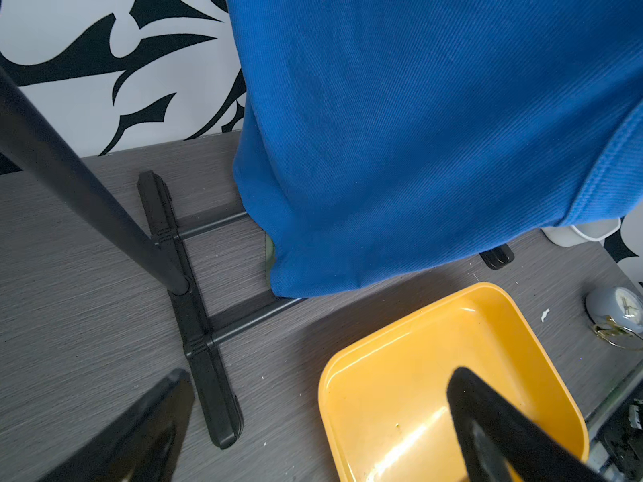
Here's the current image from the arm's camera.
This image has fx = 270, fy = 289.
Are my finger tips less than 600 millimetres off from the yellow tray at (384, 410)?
Yes.

